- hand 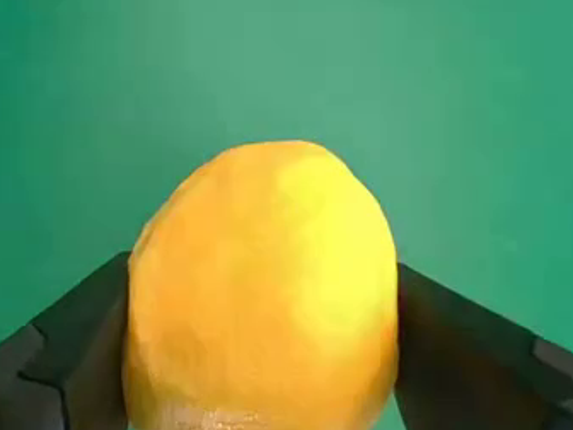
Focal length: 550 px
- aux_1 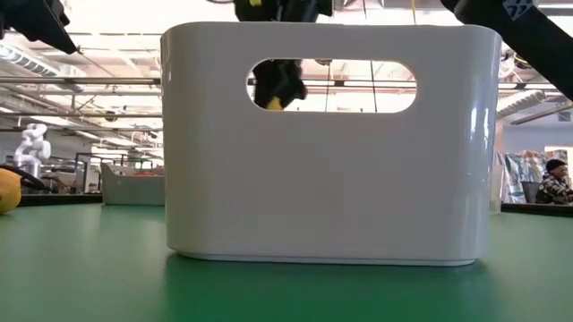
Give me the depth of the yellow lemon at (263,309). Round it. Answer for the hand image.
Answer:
8 cm.
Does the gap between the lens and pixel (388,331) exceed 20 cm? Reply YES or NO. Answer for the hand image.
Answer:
NO.
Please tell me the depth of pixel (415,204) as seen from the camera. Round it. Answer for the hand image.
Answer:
26 cm.
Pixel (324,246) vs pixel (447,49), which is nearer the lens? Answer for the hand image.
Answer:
Pixel (324,246).
